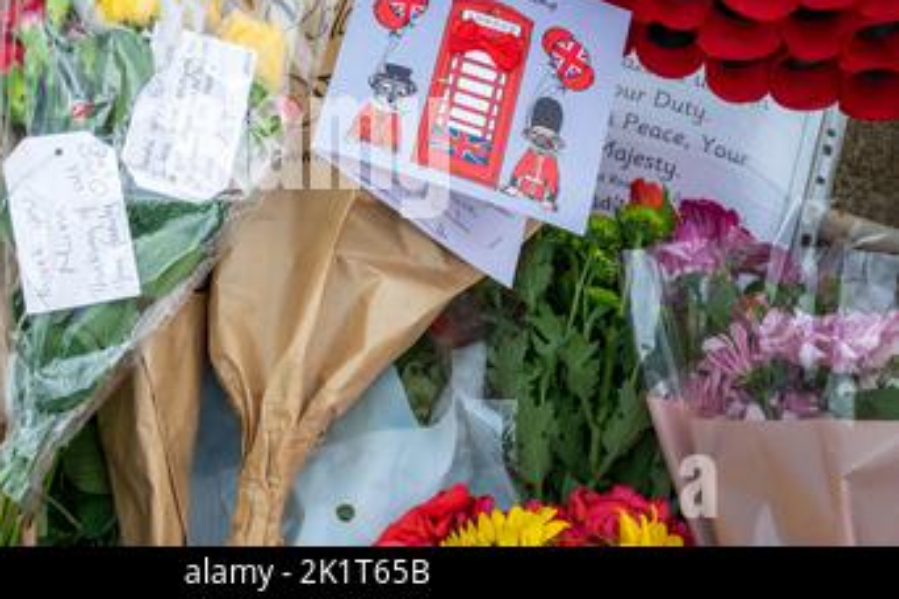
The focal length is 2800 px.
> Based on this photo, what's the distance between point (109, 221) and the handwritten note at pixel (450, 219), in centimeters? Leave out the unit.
21.2
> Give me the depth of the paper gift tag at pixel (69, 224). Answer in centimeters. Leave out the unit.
144.9
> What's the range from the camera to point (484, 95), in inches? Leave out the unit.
61.9
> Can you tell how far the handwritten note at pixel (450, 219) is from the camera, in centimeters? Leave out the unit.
156.2
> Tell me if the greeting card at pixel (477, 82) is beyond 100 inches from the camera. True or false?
False
